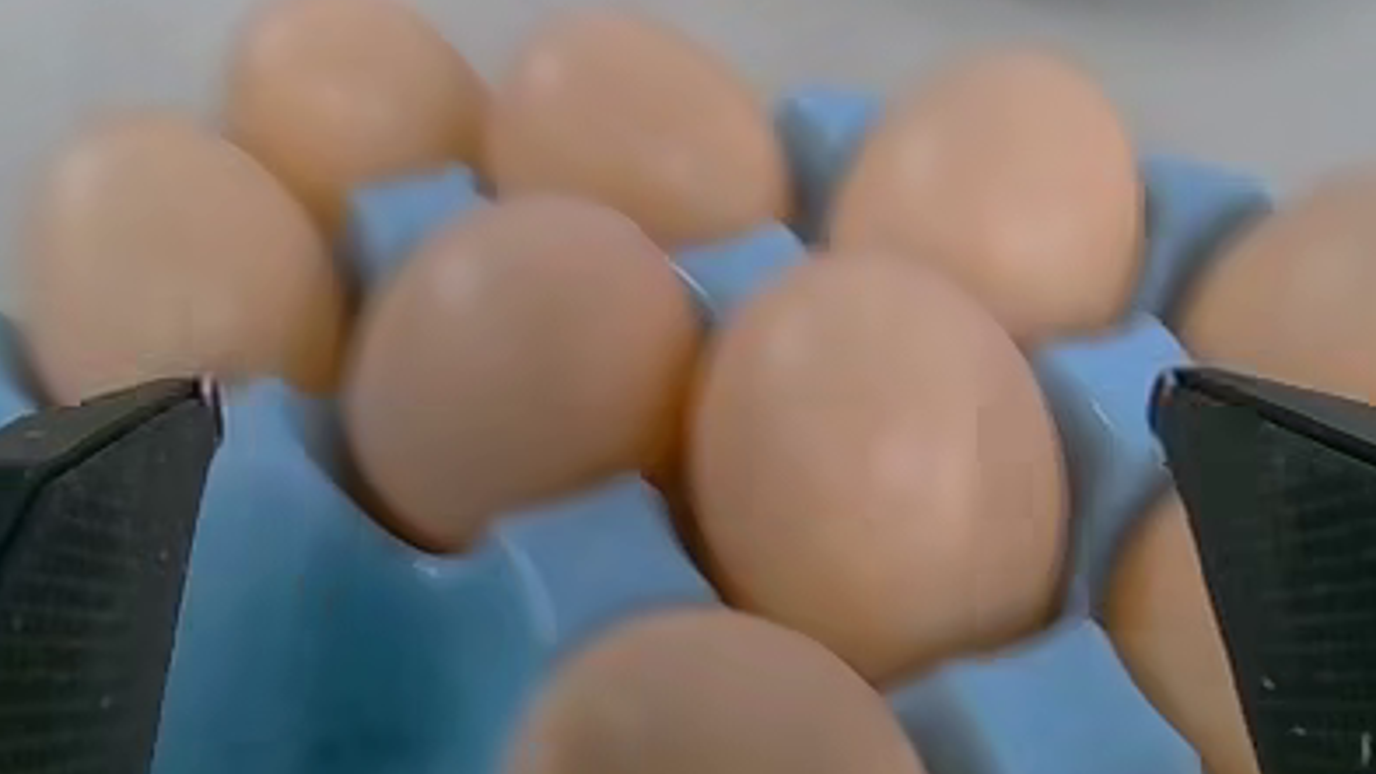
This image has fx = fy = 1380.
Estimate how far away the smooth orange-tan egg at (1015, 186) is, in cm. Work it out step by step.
Physical span ~ 3.9 cm
Endpoints: (883, 122), (1141, 247)
Span in pixels = sqrt((1141 - 883)**2 + (247 - 122)**2) = 287 px
Distance = focal length * physical span / span in pixels = 1380 * 3.9 / 287 = 18.8 cm
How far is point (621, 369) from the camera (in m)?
0.153
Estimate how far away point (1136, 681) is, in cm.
14.0
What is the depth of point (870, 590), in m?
0.137
